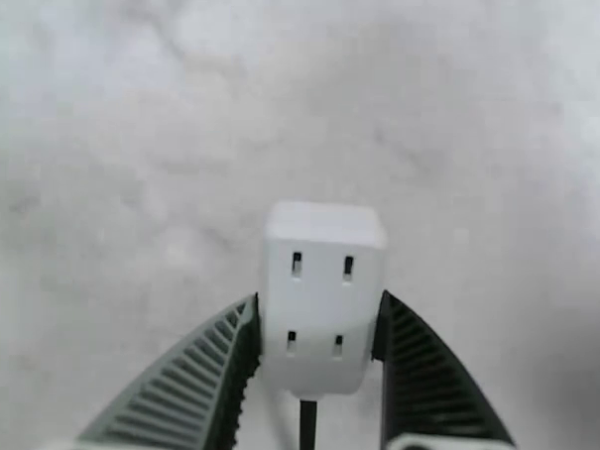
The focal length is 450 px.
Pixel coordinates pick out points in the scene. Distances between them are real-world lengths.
The estimated distance from the point at (409, 361) to the point at (327, 388) is 2.2 cm.
The real-world distance between the point at (517, 234) and the point at (2, 379) is approximately 17.5 cm.
The depth of the point at (111, 168) is 12.5 cm.
From the lens, the point at (327, 388) is about 11.0 cm away.
